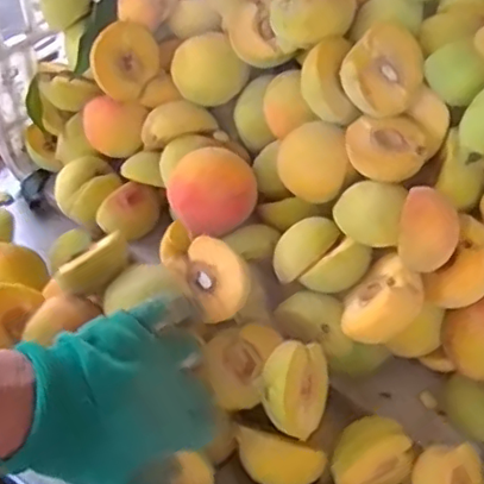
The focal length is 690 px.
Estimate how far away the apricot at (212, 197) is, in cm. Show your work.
Endpoints: (211, 145), (212, 237)
Real size ≈ 6.9 cm
Size in pixels = √((212 − 211)² + (237 − 145)²) = 92 px
Depth = focal length × real size ÷ size in pixels = 690 × 6.9 ÷ 92 = 51.8 cm
